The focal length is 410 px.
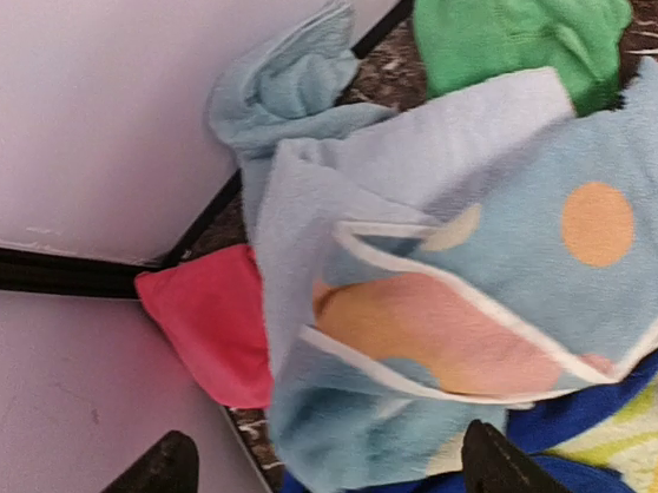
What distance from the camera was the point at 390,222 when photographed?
20.6 centimetres

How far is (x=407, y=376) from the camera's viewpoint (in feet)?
0.55

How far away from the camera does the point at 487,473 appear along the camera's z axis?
0.254 feet

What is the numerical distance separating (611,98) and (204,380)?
0.43 m

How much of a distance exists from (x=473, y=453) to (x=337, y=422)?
0.11 meters

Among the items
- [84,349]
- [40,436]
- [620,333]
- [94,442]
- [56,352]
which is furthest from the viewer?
[84,349]

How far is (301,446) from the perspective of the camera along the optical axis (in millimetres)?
187

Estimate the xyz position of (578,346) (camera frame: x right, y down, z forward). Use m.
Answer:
(0.120, 0.049, 0.166)

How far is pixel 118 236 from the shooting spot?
387 millimetres

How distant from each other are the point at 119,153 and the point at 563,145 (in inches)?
13.16

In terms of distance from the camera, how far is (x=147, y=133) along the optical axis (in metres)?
0.32

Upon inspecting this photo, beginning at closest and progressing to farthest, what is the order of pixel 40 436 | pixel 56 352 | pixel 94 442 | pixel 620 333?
1. pixel 620 333
2. pixel 40 436
3. pixel 94 442
4. pixel 56 352

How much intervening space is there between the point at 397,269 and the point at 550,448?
0.520ft

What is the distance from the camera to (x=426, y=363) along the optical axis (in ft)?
0.54

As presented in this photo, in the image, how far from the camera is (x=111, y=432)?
0.30 metres

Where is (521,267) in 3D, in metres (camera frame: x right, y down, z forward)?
(0.098, 0.011, 0.190)

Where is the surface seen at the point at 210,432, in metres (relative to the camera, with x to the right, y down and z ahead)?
(-0.122, 0.193, 0.378)

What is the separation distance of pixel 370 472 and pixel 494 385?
8.6 cm

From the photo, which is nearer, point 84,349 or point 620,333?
point 620,333

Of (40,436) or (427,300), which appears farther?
(40,436)

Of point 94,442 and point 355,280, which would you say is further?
point 94,442

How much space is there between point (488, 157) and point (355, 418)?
6.05 inches

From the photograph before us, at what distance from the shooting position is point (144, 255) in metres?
0.43
